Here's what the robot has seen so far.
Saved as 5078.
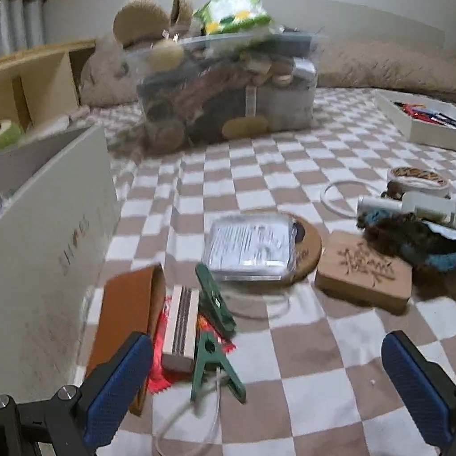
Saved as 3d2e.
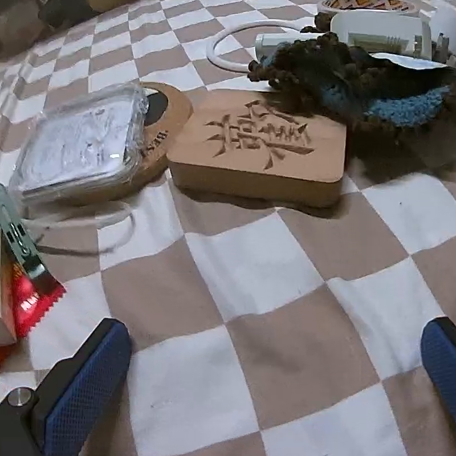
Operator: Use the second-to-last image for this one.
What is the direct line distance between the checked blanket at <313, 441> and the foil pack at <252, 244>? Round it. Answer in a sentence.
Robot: In the real scene, the checked blanket at <313, 441> and the foil pack at <252, 244> are separated by 0.15 metres, point to point.
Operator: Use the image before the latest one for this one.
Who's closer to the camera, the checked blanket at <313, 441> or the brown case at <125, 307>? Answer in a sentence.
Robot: Of the checked blanket at <313, 441> and the brown case at <125, 307>, nearest the camera position is the checked blanket.
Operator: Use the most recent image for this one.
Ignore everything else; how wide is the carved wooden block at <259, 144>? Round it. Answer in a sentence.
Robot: From the image, the width of the carved wooden block at <259, 144> is estimated at 0.08 metres.
